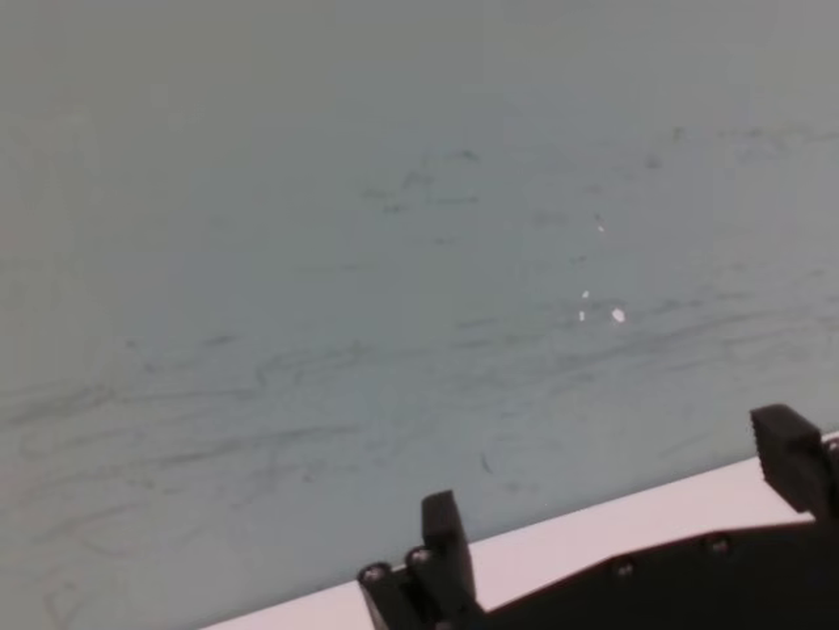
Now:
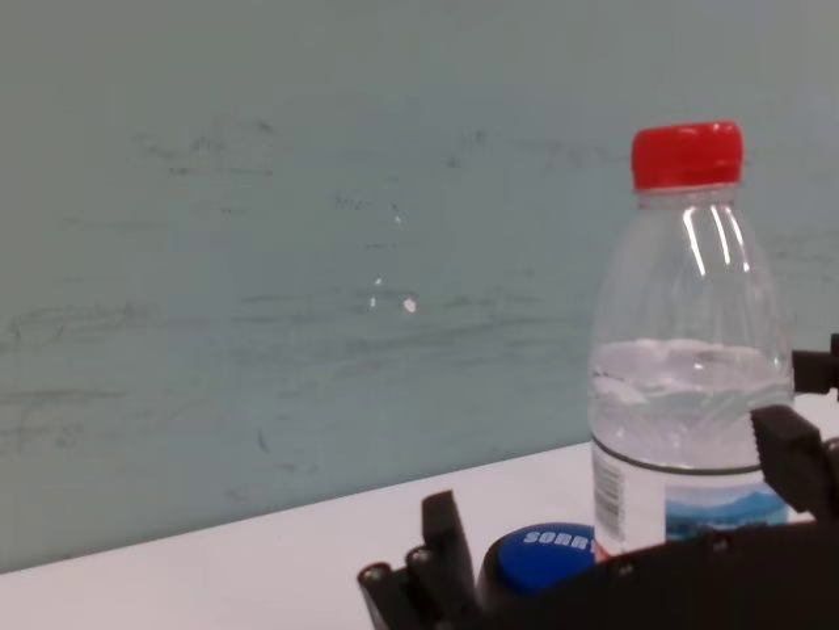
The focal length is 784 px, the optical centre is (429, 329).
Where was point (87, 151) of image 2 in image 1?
[310, 201]
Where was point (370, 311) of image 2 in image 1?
[579, 325]
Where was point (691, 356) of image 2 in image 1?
out of view
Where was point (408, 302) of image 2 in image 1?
[616, 312]
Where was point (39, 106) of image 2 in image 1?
[267, 165]
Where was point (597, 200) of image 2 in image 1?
[805, 184]
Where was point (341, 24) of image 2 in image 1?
[534, 42]
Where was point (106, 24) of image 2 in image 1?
[319, 77]
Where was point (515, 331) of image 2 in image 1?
[727, 331]
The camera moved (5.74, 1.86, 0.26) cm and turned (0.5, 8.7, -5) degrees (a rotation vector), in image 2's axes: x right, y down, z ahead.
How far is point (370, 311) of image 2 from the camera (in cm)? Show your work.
Match in image 1: (579, 325)
Lens distortion: small
Without the rotation = (579, 325) rotated by (-0.5, -8.7, 5) degrees = (458, 340)
Parallax in x = 458 - 370 = 88 px
Pixels from centre = 458 - 429 = 29 px
Depth = (focal length × move right - pixels from centre × move ahead) / parallax = (784 × 5.74 - 29 × 0.26) / 88 = (4500.16 - 7.54) / 88 = 4492.62 / 88 = 51.1 cm
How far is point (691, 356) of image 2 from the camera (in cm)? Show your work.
Match in image 1: out of view, so can't triangulate
Depth by eye ≈ 23.9 cm
